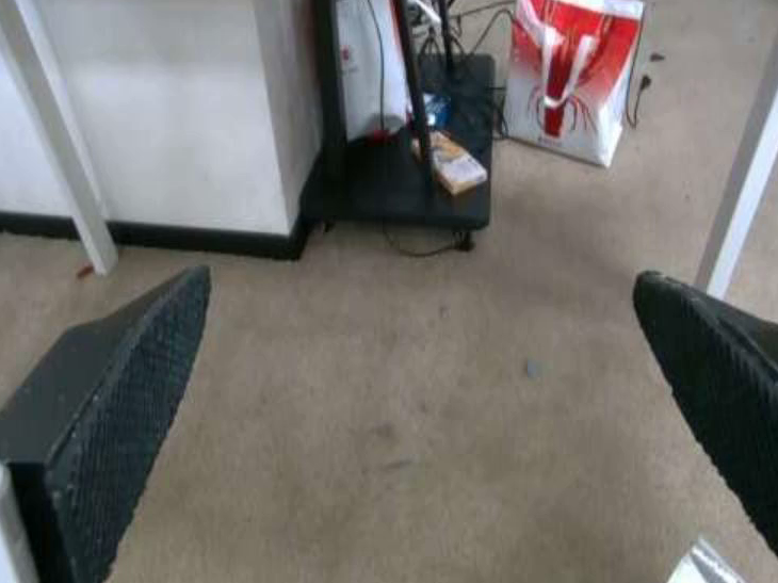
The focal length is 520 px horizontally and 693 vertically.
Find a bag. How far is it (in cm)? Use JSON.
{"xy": [578, 25], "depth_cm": 117.0}
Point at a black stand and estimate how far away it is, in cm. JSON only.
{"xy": [365, 179], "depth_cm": 116.2}
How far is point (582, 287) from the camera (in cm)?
101.2
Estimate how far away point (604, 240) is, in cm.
109.8
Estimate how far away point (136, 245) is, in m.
1.187
